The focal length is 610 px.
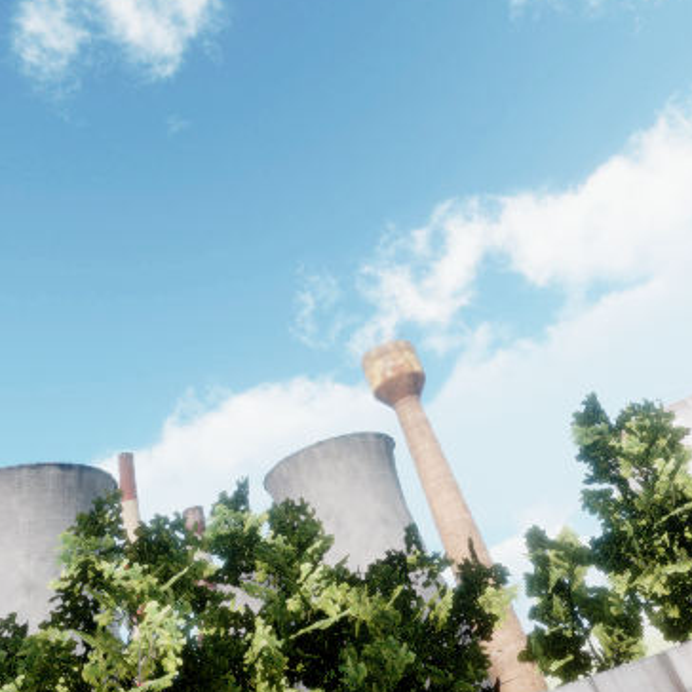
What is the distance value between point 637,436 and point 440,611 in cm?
941

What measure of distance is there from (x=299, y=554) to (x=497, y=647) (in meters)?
54.8

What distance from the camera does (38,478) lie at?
81523mm

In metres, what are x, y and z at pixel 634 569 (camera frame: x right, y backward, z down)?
(8.62, -19.05, 6.54)

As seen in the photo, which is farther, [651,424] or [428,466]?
[428,466]

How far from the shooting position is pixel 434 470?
241ft

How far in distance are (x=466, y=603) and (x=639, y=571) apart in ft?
20.4

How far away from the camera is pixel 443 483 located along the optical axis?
72.6m

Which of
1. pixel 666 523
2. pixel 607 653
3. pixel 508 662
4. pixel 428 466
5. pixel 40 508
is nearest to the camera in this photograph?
pixel 666 523

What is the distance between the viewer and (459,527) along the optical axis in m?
70.0

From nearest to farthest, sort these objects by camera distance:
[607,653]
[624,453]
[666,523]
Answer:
[666,523] → [624,453] → [607,653]

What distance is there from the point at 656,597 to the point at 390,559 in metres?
10.1

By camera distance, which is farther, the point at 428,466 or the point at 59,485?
the point at 59,485

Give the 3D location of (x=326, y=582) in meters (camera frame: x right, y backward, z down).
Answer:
(-0.52, -16.89, 6.11)

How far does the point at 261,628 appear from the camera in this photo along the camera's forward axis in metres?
15.8

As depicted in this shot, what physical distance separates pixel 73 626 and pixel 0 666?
12161mm

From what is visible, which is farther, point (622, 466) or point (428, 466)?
point (428, 466)

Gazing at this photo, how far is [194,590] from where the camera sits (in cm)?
1470

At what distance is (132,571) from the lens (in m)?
13.8

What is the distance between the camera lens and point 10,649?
22.9 metres

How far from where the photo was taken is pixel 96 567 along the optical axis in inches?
568

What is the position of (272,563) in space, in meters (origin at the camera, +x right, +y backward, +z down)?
(-2.09, -18.36, 6.12)

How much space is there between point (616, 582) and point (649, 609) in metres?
1.18
